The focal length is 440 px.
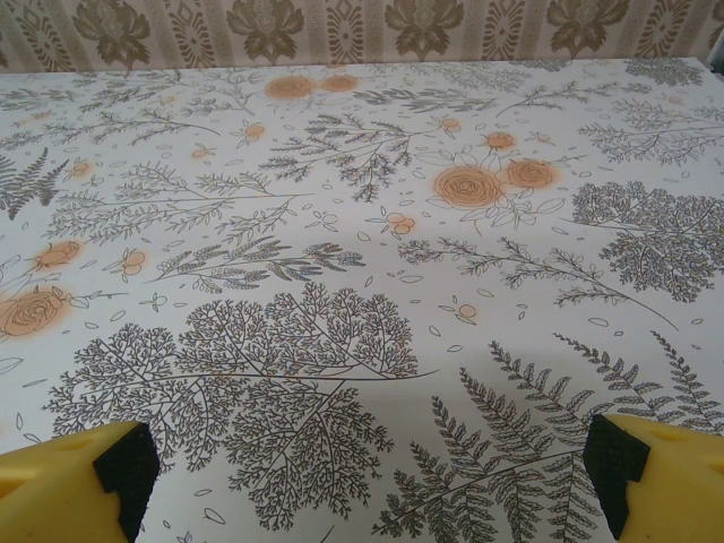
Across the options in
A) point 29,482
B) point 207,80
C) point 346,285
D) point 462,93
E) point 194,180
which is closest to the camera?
point 29,482

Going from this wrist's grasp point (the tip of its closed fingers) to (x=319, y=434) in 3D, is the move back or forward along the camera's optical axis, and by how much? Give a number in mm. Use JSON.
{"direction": "forward", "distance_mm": 76}

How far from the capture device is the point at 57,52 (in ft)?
1.34

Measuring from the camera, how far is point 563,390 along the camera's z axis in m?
0.18

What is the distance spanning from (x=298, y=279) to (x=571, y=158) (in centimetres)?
19.1

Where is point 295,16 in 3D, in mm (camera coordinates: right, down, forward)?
(-60, -219, 376)

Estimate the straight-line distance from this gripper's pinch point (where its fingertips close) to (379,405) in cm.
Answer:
8.5

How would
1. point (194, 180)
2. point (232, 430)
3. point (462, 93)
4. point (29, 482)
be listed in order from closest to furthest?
1. point (29, 482)
2. point (232, 430)
3. point (194, 180)
4. point (462, 93)

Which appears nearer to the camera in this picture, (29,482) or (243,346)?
(29,482)

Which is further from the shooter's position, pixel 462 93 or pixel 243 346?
pixel 462 93

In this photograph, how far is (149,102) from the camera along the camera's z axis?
0.35m

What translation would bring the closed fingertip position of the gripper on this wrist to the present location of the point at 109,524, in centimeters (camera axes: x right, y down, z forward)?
(-4.7, 1.0, -1.4)

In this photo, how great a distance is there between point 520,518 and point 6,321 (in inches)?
9.49

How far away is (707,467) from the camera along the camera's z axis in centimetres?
6.7

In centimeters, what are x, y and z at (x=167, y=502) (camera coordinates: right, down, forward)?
(-7.0, 8.2, 15.5)

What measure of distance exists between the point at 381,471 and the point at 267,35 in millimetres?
375

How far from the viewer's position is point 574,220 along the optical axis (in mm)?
243

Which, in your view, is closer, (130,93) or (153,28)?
(130,93)

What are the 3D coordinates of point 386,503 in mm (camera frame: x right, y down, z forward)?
(7, 81, 153)

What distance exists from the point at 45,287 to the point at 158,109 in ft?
0.58

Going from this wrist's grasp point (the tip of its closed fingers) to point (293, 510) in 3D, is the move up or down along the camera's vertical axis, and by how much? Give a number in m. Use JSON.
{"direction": "down", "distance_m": 0.047}

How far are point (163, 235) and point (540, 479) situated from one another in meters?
0.22

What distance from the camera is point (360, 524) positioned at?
149 mm

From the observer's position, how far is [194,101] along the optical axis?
34.6cm

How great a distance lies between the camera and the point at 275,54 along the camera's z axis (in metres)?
0.40

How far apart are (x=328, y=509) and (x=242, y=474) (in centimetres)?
3.4

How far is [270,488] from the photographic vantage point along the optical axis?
0.516 feet
